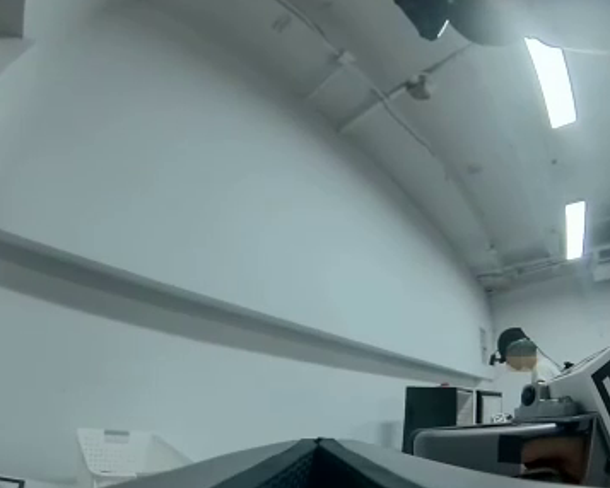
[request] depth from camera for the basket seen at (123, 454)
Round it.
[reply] Close to 52 centimeters.
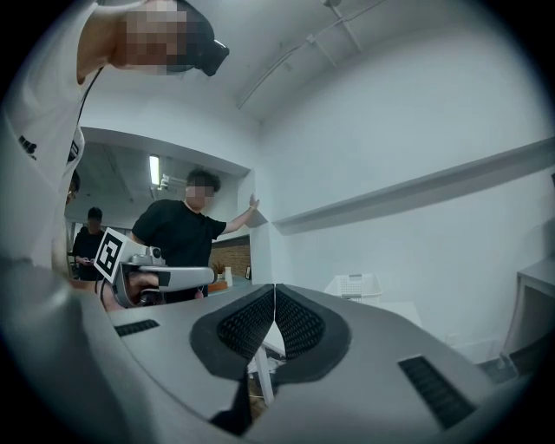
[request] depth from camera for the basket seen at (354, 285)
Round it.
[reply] Close to 72 centimeters.
